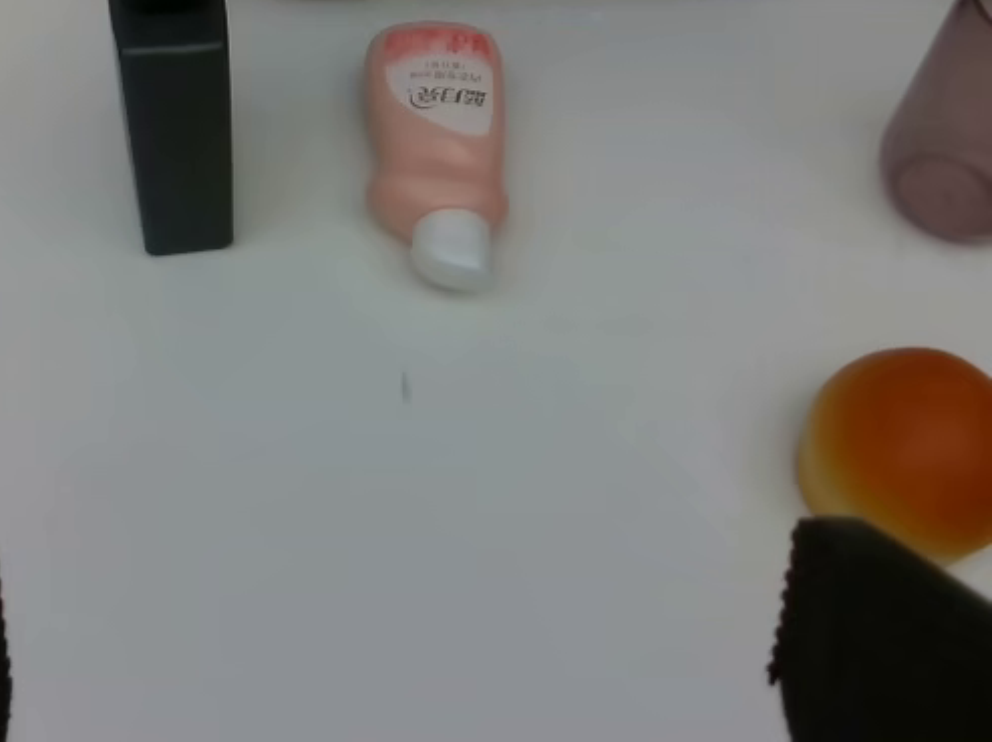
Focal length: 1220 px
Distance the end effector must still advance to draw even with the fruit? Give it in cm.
21.5 cm.
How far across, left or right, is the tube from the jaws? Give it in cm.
Right: 2.7 cm.
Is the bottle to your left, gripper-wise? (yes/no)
Yes.
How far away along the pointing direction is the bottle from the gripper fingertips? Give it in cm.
26.9 cm.
